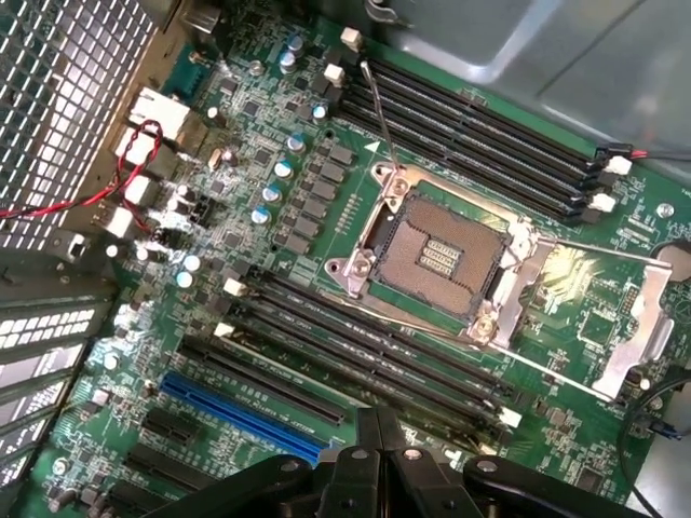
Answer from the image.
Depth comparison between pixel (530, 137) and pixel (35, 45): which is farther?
Pixel (530, 137)
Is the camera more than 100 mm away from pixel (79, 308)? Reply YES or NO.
YES
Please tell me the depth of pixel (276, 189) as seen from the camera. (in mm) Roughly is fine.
Roughly 214 mm
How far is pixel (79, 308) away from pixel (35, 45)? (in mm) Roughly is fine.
Roughly 108 mm
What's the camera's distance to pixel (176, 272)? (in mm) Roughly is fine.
Roughly 220 mm
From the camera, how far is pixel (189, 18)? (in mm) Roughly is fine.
Roughly 199 mm
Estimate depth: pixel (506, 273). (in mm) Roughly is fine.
Roughly 217 mm
